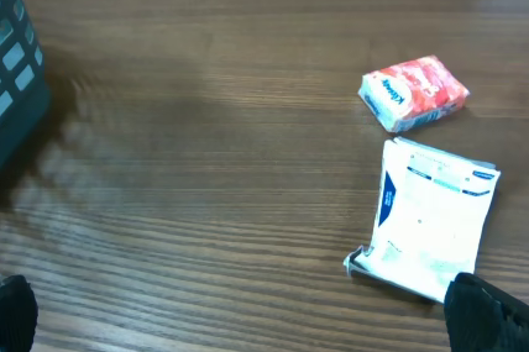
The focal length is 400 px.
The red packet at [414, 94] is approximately 0.072 metres in width.
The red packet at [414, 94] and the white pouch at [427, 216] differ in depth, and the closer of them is the white pouch.
